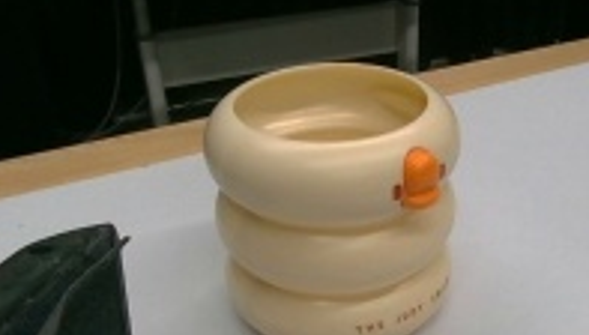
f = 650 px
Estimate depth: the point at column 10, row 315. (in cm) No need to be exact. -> about 7 centimeters
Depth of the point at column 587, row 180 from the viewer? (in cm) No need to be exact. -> about 38 centimeters
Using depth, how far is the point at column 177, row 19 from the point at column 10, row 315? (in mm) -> about 1763 millimeters
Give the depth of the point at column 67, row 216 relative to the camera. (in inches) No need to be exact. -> about 15 inches
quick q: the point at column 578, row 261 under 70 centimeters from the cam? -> yes
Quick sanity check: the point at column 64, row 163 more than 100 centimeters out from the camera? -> no
